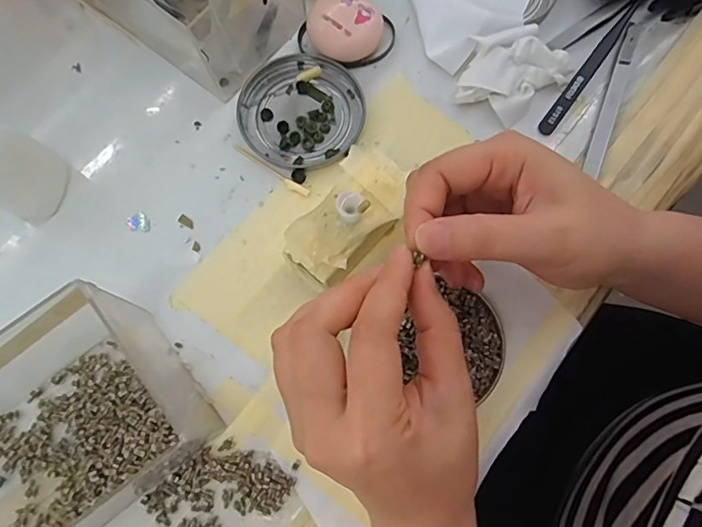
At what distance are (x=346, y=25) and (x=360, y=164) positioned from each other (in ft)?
0.330

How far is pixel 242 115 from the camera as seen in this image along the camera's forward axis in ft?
1.070

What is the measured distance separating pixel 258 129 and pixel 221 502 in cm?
22.2

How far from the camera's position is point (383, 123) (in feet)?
1.055

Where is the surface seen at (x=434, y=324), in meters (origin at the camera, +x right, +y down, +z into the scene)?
(0.035, 0.025, 0.205)

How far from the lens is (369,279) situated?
20.8 centimetres

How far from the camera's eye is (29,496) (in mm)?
272

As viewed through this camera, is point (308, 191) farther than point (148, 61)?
No

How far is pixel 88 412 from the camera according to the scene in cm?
27.8

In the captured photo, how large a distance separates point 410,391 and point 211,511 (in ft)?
0.461

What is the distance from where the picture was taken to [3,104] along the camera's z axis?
13.06 inches

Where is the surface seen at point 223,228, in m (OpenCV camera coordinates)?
(-0.078, -0.021, 0.310)

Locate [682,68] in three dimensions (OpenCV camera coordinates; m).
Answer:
(0.223, -0.131, 0.316)

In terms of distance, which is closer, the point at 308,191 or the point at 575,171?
the point at 575,171

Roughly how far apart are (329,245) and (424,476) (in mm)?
129

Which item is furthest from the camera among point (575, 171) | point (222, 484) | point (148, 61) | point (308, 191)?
point (148, 61)

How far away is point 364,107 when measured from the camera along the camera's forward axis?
0.324 meters

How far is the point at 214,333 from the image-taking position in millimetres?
294

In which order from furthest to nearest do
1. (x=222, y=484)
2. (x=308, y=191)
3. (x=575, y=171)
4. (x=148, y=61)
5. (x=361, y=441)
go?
(x=148, y=61) > (x=308, y=191) > (x=222, y=484) > (x=575, y=171) > (x=361, y=441)

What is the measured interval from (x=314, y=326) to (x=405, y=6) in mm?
260

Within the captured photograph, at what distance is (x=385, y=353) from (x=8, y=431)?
22.6 centimetres

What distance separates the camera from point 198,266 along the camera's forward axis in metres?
0.303

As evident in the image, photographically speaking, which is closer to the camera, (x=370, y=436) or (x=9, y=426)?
(x=370, y=436)
